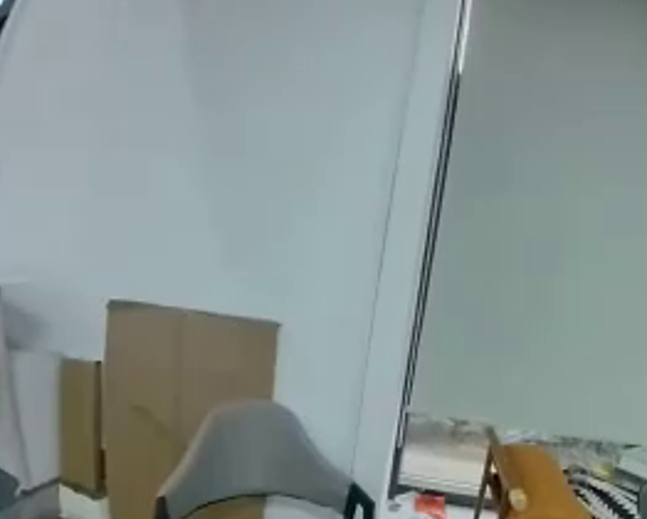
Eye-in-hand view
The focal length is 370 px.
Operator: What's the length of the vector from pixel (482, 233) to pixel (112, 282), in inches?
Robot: 48.6 inches
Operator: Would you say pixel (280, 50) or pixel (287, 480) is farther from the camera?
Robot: Pixel (280, 50)
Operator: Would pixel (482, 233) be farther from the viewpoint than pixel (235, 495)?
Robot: Yes
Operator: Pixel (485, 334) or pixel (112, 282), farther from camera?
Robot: Pixel (112, 282)
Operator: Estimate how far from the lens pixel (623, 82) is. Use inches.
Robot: 40.2 inches
